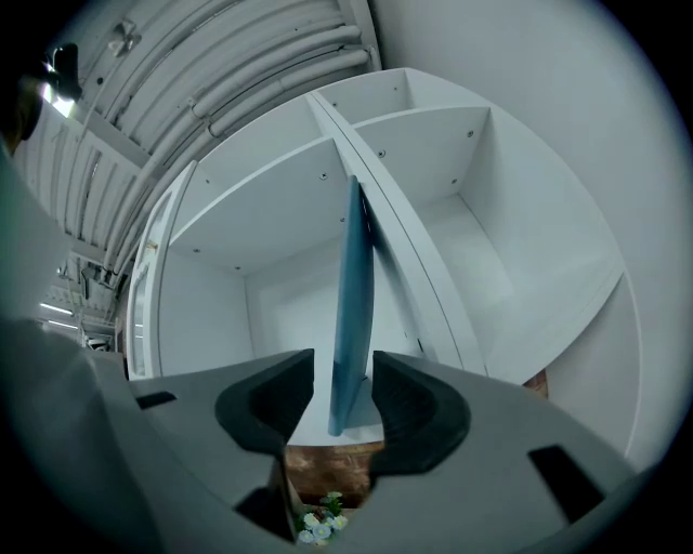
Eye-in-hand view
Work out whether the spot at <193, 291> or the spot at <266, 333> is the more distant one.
the spot at <266, 333>
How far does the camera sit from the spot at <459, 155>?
24.6 centimeters
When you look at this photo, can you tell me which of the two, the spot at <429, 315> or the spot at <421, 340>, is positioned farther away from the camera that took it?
the spot at <421, 340>
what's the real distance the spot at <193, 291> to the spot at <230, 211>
20.2 centimeters
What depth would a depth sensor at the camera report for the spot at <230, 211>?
24.1 centimeters
